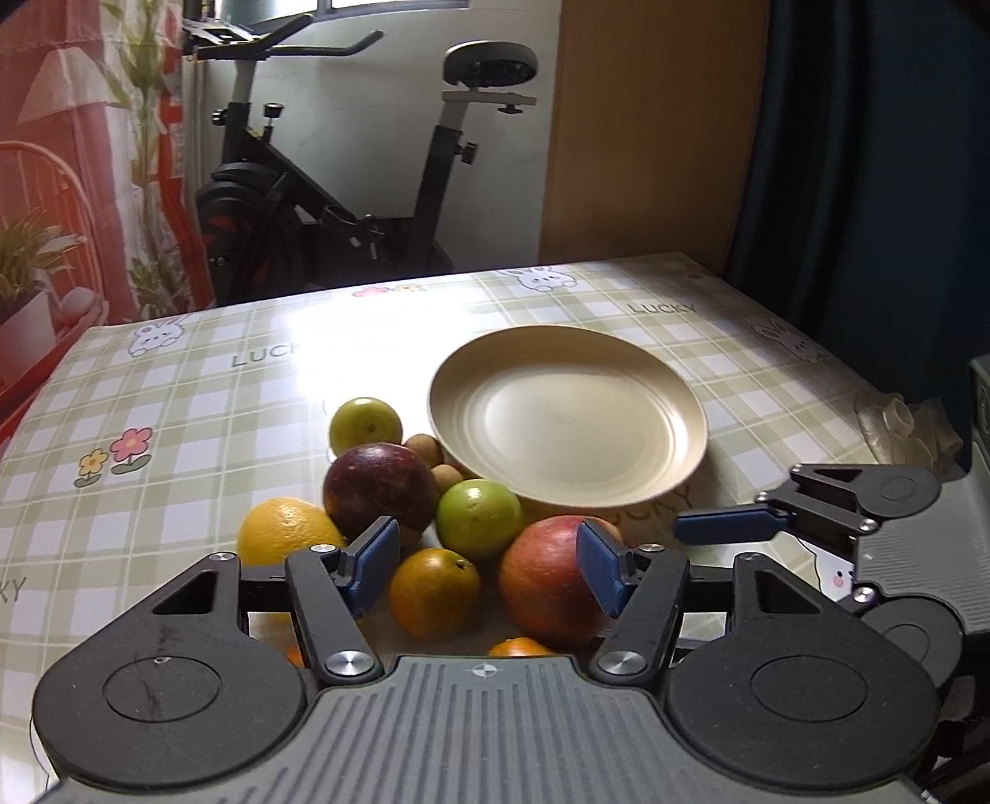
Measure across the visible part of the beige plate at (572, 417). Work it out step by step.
Physical size ≈ 19.3 cm
Opposite edges: (433, 380), (703, 453)
Size in the image = sqrt((703 - 433)^2 + (453 - 380)^2) = 280 px
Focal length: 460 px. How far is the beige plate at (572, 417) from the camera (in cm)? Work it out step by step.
Depth = focal length * physical size / size in the image = 460 * 19.3 / 280 = 31.7 cm
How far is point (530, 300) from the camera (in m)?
0.49
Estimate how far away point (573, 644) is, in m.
0.18
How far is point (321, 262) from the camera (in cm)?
114.2
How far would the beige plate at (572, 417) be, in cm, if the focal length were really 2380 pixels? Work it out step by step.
Depth = focal length * physical size / size in the image = 2380 * 19.3 / 280 = 164.1 cm
